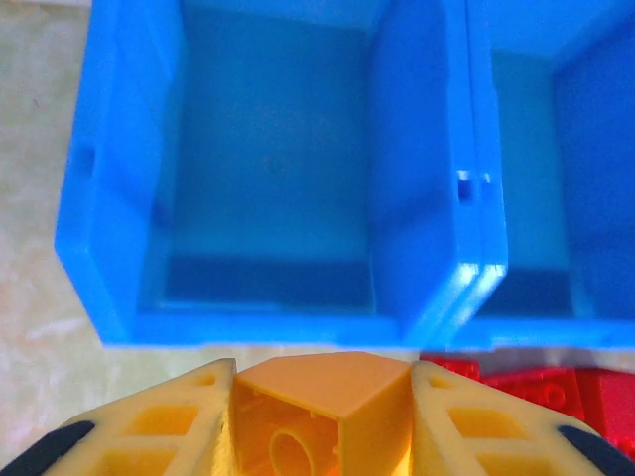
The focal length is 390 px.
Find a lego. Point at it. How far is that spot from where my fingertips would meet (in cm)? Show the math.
Where the fingertips would meet: at (321, 359), depth ≈ 9.5 cm
Lego: at (472, 366), depth ≈ 23.6 cm
Forward = object depth - fingertip depth = 23.6 - 9.5 = 14.1 cm
Right of the fingertips ≈ 9.3 cm
Down from the fingertips ≈ 4.9 cm
Total distance = √(forward² + right² + down²) = √(14.1² + 9.3² + 4.9²) = 17.6 cm
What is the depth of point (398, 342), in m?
0.195
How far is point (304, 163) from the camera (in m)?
0.260
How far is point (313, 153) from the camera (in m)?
0.263
